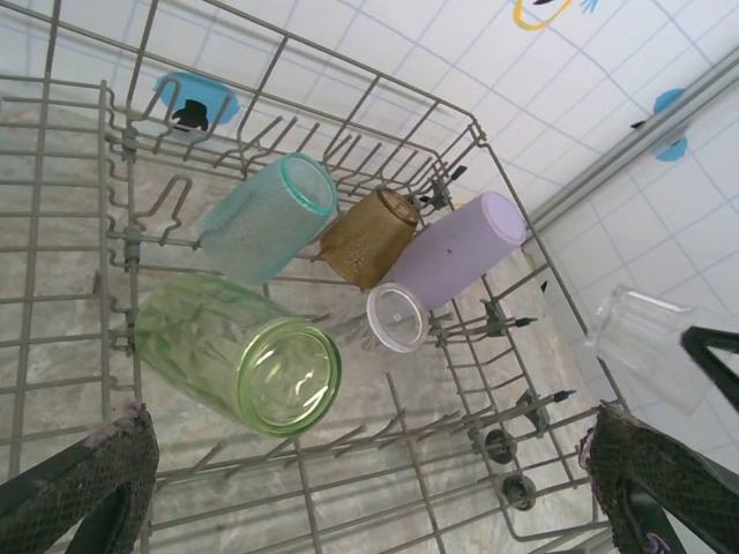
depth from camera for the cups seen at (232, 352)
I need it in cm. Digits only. 22.5
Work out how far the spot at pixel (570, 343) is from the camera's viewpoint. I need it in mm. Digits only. 795
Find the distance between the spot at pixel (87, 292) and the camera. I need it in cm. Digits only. 34.7
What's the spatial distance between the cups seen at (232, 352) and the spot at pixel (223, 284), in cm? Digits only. 7.9
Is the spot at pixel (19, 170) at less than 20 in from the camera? Yes
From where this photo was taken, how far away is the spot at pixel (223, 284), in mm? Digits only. 292
